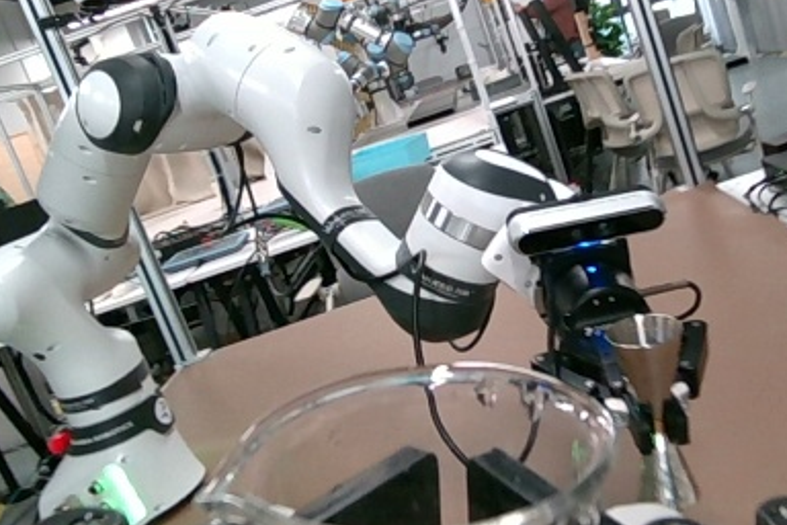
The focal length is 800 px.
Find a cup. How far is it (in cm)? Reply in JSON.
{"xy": [417, 509], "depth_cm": 13.5}
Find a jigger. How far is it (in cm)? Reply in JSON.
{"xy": [644, 339], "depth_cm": 45.9}
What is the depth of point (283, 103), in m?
0.731
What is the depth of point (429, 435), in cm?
15.7
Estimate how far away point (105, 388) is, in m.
0.982
